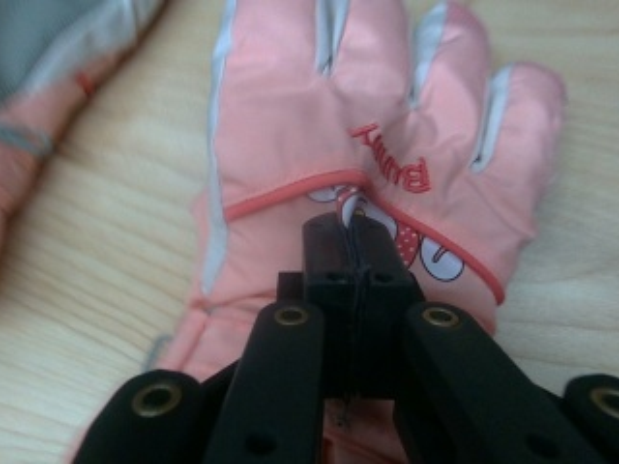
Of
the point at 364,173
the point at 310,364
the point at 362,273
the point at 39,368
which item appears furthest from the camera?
the point at 39,368

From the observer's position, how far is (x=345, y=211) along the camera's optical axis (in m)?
0.10

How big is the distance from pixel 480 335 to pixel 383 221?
0.05m

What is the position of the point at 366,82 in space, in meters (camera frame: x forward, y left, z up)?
(0.118, -0.016, 0.042)

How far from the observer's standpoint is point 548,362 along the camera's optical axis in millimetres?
122

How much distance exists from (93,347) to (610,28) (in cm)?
22.4

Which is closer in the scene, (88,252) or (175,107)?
(88,252)

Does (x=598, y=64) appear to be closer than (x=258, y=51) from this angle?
No

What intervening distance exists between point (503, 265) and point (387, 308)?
0.04m

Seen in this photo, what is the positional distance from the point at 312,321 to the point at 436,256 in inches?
1.80

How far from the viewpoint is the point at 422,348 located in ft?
0.21

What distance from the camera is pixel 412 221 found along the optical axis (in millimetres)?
108

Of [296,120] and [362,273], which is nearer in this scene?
[362,273]

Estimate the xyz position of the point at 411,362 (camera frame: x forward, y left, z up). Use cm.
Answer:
(6.9, -1.7, -2.1)

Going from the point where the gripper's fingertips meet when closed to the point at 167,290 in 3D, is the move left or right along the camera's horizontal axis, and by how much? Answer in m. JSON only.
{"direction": "left", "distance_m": 0.054}

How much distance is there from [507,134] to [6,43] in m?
0.17

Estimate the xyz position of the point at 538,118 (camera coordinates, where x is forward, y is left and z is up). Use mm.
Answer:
(117, -63, 31)

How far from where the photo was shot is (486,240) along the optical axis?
10.5 centimetres

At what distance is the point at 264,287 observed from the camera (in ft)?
0.35

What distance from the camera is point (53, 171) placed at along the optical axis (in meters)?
0.17

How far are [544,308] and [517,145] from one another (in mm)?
50

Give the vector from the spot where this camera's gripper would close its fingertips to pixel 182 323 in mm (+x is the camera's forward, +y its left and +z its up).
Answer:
(9, 43, -20)

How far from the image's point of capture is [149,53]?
7.26 inches

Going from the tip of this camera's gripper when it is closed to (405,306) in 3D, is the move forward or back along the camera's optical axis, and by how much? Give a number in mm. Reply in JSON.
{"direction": "back", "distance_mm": 35}

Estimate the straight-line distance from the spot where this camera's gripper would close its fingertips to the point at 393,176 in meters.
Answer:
0.03

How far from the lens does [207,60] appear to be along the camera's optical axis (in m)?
0.18

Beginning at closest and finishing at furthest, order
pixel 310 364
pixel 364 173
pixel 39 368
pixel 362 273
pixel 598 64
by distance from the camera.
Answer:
pixel 310 364 < pixel 362 273 < pixel 364 173 < pixel 39 368 < pixel 598 64
